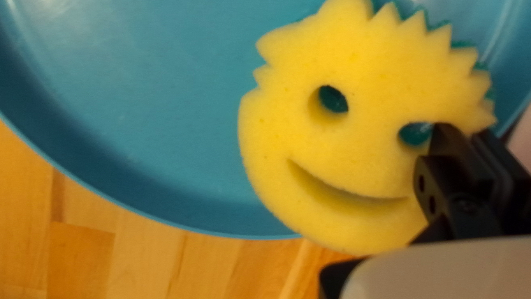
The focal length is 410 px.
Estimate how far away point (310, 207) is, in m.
0.17
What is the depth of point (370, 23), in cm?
14.3
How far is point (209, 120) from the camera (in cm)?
20.2
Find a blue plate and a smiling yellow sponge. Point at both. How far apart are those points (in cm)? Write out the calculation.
Blue plate: at (101, 39), depth ~ 18.1 cm
Smiling yellow sponge: at (366, 78), depth ~ 14.9 cm
Gap across the image ~ 11.3 cm
Depth gap = 18.1 - 14.9 = 3.2 cm
Distance = sqrt(gap across the image**2 + depth gap**2) = sqrt(11.3**2 + 3.2**2) = 11.7 cm
